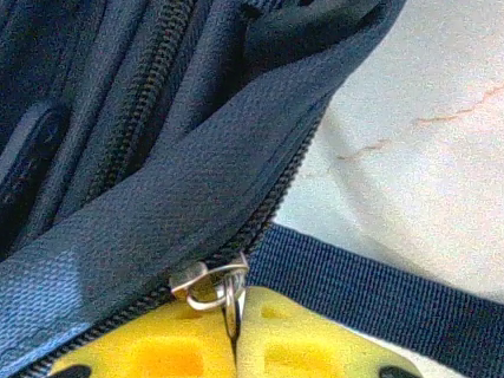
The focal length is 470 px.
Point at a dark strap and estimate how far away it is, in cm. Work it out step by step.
Position in the image: (420, 320)
Edges: (426, 356), (450, 287)
Size in the image = √((450 − 426)² + (356 − 287)²) = 73 px
Real size ≈ 2.2 cm
Distance from the camera = focal length × real size / size in the image = 470 × 2.2 / 73 = 14.2 cm
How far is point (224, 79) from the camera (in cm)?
9.1
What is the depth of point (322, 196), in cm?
16.1
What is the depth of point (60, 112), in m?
0.097
